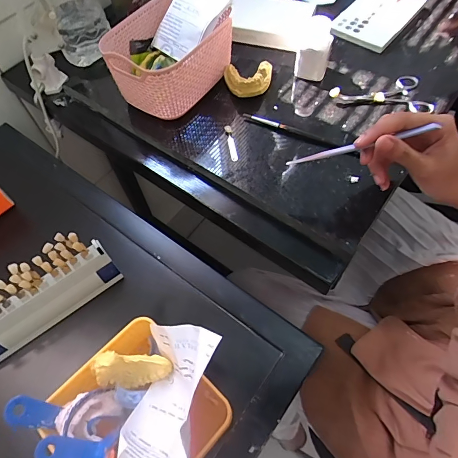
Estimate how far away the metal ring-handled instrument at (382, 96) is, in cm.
47.3
